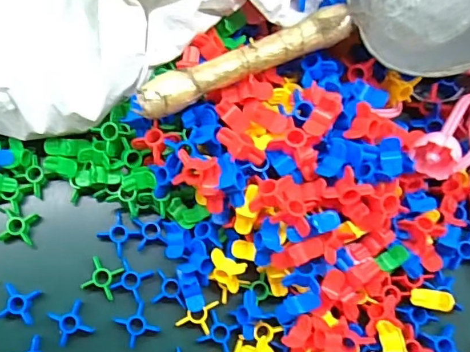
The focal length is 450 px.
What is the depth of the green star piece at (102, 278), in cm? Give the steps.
Edge pixels: (123, 268), (109, 300)
Actual span ≈ 4.4 cm
Apparent span = √((123 − 109)² + (300 − 268)²) = 35 px
Depth = focal length × actual span / apparent span = 450 × 4.4 / 35 = 56.6 cm
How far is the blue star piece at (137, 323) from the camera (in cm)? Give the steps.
Edge pixels: (129, 346), (159, 328)
Actual span ≈ 4.2 cm
Apparent span = √((159 − 129)² + (346 − 328)²) = 35 px
Depth = focal length × actual span / apparent span = 450 × 4.2 / 35 = 54.0 cm
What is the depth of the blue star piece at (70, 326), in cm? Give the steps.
Edge pixels: (59, 344), (93, 329)
Actual span ≈ 4.6 cm
Apparent span = √((93 − 59)² + (344 − 329)²) = 37 px
Depth = focal length × actual span / apparent span = 450 × 4.6 / 37 = 55.9 cm
